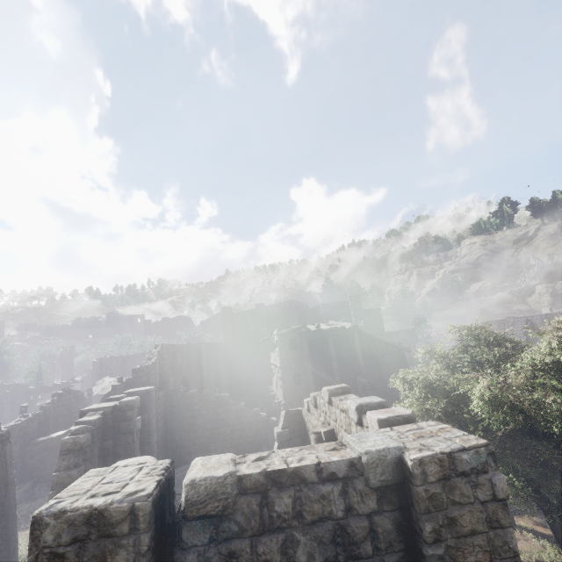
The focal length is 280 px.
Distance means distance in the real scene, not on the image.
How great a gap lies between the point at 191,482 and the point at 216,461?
561mm

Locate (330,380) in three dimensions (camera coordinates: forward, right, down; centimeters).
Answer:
(2330, 411, 826)

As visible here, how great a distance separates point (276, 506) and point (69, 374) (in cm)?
6833

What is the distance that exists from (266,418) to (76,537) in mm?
20040

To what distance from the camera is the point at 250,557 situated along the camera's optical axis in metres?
3.62

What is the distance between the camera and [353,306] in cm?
4328

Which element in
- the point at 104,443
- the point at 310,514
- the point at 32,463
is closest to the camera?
the point at 310,514

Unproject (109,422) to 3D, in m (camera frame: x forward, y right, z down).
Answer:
(12.24, -7.48, 6.18)

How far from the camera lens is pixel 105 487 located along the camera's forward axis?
373 cm

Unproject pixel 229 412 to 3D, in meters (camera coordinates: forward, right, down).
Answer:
(21.50, -3.93, 10.04)

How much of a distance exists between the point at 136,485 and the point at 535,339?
156 feet

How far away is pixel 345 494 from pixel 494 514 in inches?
78.6

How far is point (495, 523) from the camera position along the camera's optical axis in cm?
377

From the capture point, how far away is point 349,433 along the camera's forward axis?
7.15 meters

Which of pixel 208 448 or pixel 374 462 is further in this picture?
pixel 208 448

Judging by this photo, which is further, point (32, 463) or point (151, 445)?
point (32, 463)

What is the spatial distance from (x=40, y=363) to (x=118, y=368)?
1739 cm

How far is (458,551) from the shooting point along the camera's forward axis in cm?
363

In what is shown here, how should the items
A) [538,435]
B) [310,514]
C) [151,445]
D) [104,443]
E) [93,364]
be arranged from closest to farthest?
[310,514] < [538,435] < [104,443] < [151,445] < [93,364]

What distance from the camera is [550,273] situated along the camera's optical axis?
68.6 meters

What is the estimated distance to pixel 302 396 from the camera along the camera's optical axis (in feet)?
75.1

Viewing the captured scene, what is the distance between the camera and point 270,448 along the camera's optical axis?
814 inches

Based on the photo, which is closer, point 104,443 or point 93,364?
point 104,443
